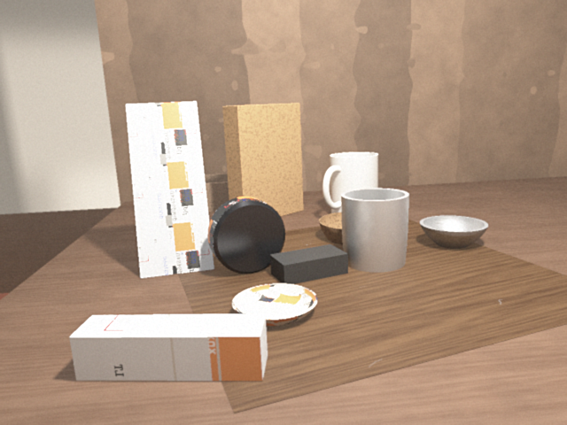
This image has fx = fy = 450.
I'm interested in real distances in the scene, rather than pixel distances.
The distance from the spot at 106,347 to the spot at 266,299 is 0.163 m.
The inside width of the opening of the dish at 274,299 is 0.075 m.
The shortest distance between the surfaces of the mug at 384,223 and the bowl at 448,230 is 0.022 m.
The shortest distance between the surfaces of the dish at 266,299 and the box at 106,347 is 0.036 m.
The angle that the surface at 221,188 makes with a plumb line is 1°.
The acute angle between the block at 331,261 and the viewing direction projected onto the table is 68°.
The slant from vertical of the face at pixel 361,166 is 0°.
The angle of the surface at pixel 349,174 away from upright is 0°.
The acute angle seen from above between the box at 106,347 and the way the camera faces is 85°.
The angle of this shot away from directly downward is 77°.
